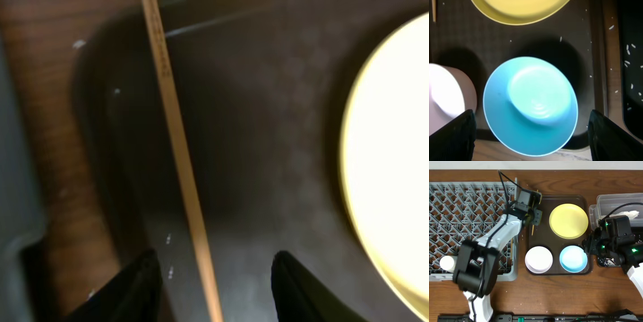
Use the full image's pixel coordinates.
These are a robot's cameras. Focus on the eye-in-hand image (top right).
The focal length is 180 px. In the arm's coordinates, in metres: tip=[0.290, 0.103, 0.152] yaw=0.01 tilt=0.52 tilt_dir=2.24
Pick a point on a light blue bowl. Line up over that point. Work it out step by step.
Light blue bowl: pixel (531, 106)
Where the gripper would land: (569, 83)
Offset right in the image ≈ -0.054 m
Offset up in the image ≈ -0.036 m
Image right, in the arm's axes = (cos(yaw), sin(yaw)) = (cos(0.01), sin(0.01)) = (1.000, 0.010)
Image up, in the arm's axes = (-sin(yaw), cos(yaw)) = (-0.010, 1.000)
Move = offset right × image right + offset up × image up = -0.054 × (1.000, 0.010) + (-0.036) × (-0.010, 1.000) = (-0.054, -0.037) m
Goal = tip + move = (0.290, 0.103) + (-0.054, -0.037) = (0.236, 0.066) m
Length of the move = √((-0.054)² + (-0.037)²) = 0.065 m
Lined up before the move (within 0.02 m)? 0.065 ≥ 0.02, so no
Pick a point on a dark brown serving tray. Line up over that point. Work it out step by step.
Dark brown serving tray: pixel (587, 65)
Where the gripper would land: (569, 83)
Offset right in the image ≈ 0.023 m
Offset up in the image ≈ 0.024 m
Image right, in the arm's axes = (cos(yaw), sin(yaw)) = (cos(0.01), sin(0.01)) = (1.000, 0.010)
Image up, in the arm's axes = (-sin(yaw), cos(yaw)) = (-0.010, 1.000)
Move = offset right × image right + offset up × image up = 0.023 × (1.000, 0.010) + 0.024 × (-0.010, 1.000) = (0.023, 0.024) m
Goal = tip + move = (0.290, 0.103) + (0.023, 0.024) = (0.313, 0.127) m
Length of the move = √(0.023² + 0.024²) = 0.033 m
Lined up before the move (within 0.02 m)? 0.033 ≥ 0.02, so no
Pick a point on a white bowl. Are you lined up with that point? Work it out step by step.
White bowl: pixel (439, 98)
Where the gripper would land: (569, 83)
Offset right in the image ≈ -0.224 m
Offset up in the image ≈ -0.041 m
Image right, in the arm's axes = (cos(yaw), sin(yaw)) = (cos(0.01), sin(0.01)) = (1.000, 0.010)
Image up, in the arm's axes = (-sin(yaw), cos(yaw)) = (-0.010, 1.000)
Move = offset right × image right + offset up × image up = -0.224 × (1.000, 0.010) + (-0.041) × (-0.010, 1.000) = (-0.224, -0.043) m
Goal = tip + move = (0.290, 0.103) + (-0.224, -0.043) = (0.066, 0.060) m
Length of the move = √((-0.224)² + (-0.043)²) = 0.228 m
Lined up (within 0.02 m)? 0.228 ≥ 0.02, so no
